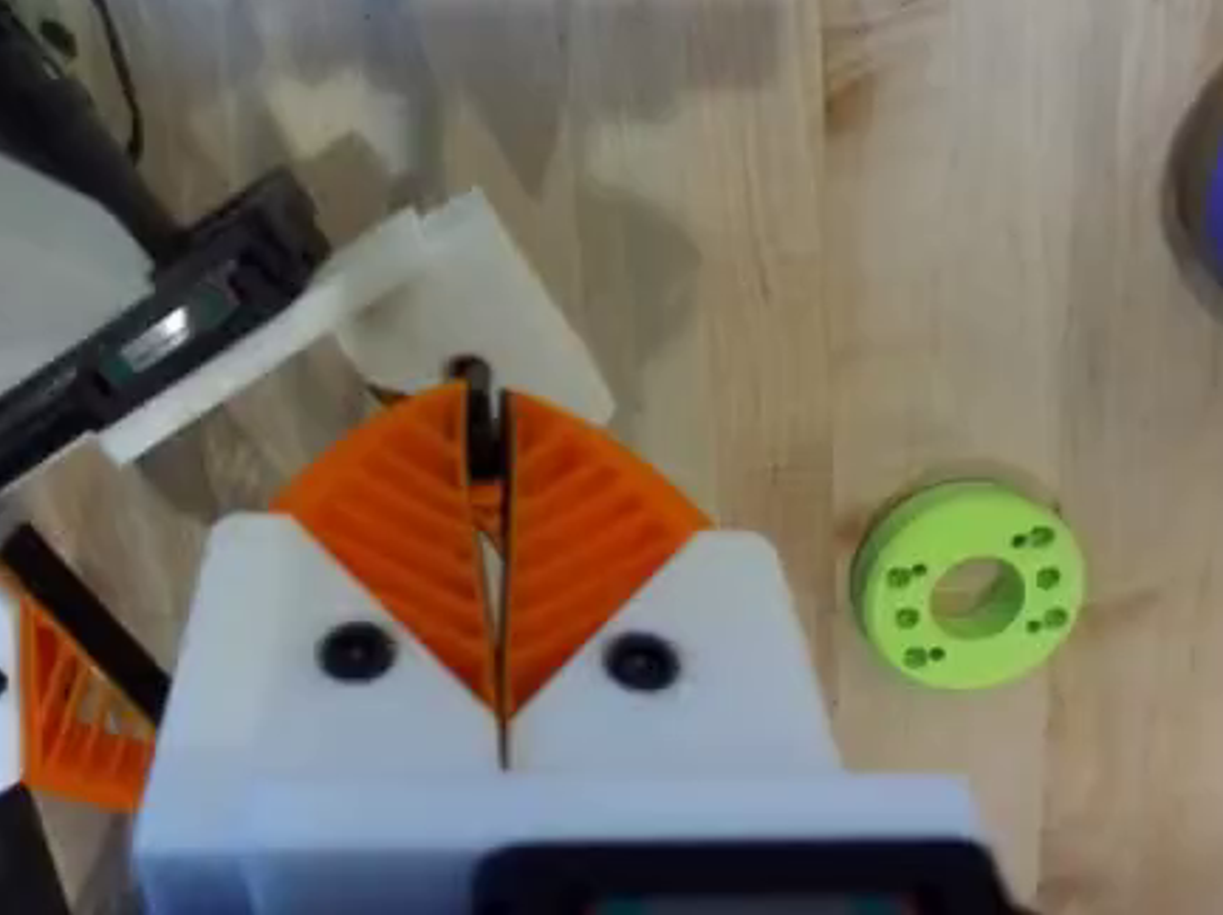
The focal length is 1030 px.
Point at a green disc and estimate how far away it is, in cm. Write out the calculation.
Pixel: (970, 645)
Edge pixels: (854, 584), (1083, 584)
Size in the image = 1083 - 854 = 229 px
True size: about 9.0 cm
Depth = focal length * true size / size in the image = 1030 * 9.0 / 229 = 40.5 cm
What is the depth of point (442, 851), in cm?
10.7
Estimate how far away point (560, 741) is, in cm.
12.4
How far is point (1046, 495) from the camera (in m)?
0.419
